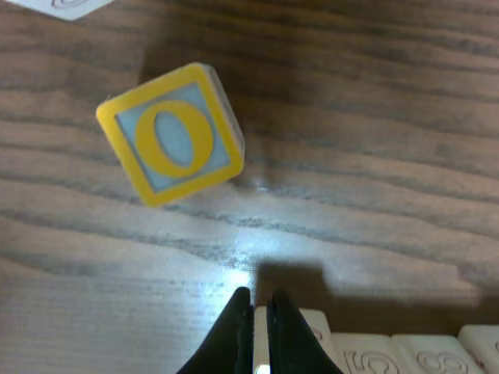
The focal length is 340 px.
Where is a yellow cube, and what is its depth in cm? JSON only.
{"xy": [168, 123], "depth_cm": 8.4}
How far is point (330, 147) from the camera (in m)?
0.12
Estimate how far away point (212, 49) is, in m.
0.11
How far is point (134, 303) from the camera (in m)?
0.14
